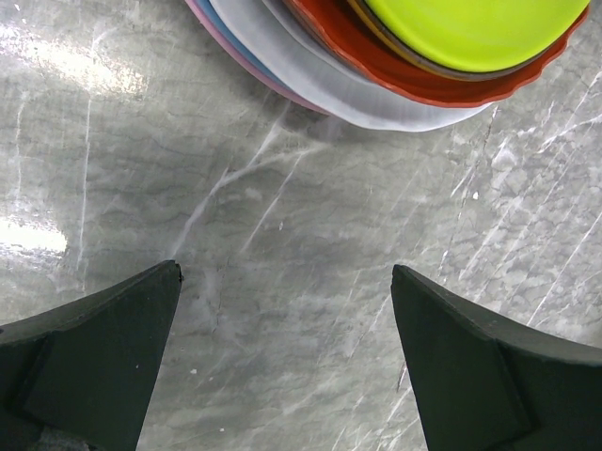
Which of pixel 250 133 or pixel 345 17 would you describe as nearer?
pixel 345 17

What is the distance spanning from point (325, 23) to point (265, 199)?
0.10m

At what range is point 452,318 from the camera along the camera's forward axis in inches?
3.53

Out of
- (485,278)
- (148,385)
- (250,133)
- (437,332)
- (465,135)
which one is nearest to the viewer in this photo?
(437,332)

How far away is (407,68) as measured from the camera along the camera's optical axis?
0.12m

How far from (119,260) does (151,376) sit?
0.210 ft

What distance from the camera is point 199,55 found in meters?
0.16

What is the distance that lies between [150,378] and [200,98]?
11.6cm

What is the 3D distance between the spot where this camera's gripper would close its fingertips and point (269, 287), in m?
0.06

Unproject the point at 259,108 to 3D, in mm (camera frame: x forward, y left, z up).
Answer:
(176, 19, 57)

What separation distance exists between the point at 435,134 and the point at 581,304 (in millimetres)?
255

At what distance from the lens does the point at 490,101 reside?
0.14 metres

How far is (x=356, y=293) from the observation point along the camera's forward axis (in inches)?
8.94

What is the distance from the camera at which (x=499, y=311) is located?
0.29 meters

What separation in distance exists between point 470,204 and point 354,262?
0.319 feet

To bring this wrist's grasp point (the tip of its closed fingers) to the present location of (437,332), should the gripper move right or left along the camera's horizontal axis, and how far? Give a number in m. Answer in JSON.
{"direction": "right", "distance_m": 0.043}

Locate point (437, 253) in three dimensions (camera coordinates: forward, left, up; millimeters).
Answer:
(249, -93, -17)

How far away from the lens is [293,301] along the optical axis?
0.21 m

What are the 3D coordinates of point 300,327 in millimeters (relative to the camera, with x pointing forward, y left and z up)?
(216, 0, -58)

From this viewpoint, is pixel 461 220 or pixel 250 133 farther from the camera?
pixel 461 220

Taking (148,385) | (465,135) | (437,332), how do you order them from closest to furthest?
(437,332)
(148,385)
(465,135)

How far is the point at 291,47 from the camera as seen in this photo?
0.12 meters

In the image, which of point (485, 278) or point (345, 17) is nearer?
point (345, 17)

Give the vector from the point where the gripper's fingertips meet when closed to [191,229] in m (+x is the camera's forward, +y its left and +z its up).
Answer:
(0.027, 0.046, 0.017)

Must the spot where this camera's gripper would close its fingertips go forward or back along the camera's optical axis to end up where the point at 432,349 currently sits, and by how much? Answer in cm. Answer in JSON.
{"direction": "back", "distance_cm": 4.7}

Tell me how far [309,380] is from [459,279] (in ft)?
0.42

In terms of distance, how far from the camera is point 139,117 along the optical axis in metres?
0.16
